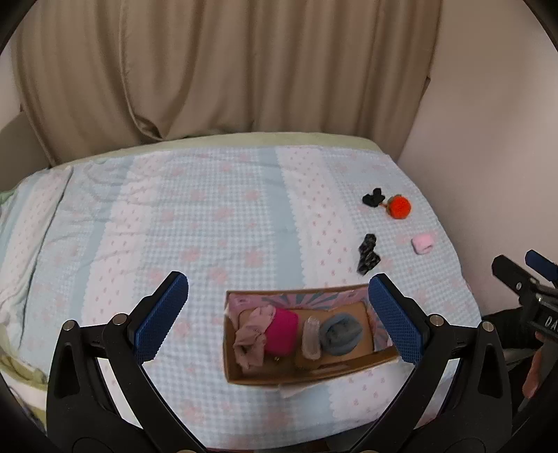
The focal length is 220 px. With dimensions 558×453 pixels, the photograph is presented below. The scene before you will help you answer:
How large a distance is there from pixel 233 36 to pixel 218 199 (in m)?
0.673

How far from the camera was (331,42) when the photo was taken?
2.254ft

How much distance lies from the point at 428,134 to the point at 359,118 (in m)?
0.380

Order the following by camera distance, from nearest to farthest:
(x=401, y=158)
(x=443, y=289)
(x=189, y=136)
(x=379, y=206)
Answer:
(x=443, y=289), (x=379, y=206), (x=189, y=136), (x=401, y=158)

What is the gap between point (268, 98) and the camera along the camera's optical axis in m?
0.869

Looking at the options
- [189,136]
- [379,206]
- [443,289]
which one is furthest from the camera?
[189,136]

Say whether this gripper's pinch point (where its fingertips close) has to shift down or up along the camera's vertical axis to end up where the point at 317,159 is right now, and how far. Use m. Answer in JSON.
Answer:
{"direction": "up", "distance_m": 0.253}

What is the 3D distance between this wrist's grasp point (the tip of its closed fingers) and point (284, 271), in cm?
38.2

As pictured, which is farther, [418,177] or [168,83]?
[418,177]

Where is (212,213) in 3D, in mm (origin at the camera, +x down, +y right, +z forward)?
(-4, -192, 597)

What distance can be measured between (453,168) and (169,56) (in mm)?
1288

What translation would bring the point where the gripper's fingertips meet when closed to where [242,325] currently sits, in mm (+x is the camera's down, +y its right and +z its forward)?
(185, -72, 250)

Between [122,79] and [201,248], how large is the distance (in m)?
0.838

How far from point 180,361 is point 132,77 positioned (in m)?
1.038

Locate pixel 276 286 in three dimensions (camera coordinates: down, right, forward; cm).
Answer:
(16.4, -0.6, 47.2)

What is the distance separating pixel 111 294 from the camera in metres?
0.391

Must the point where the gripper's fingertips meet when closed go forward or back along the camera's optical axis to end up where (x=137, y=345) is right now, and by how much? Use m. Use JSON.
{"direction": "back", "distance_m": 0.076}

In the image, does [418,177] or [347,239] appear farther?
[418,177]

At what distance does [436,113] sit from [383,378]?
1.035m

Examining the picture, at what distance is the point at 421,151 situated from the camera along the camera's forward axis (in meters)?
0.876

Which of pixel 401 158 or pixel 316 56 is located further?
pixel 401 158

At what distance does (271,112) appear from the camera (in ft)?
2.997

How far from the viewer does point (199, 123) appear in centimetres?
85.1

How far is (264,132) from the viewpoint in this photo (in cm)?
94.6

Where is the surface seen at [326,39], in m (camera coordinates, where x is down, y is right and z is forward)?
(-0.743, 0.200, 0.669)

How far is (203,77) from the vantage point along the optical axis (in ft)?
2.421

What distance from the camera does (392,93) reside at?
0.823 m
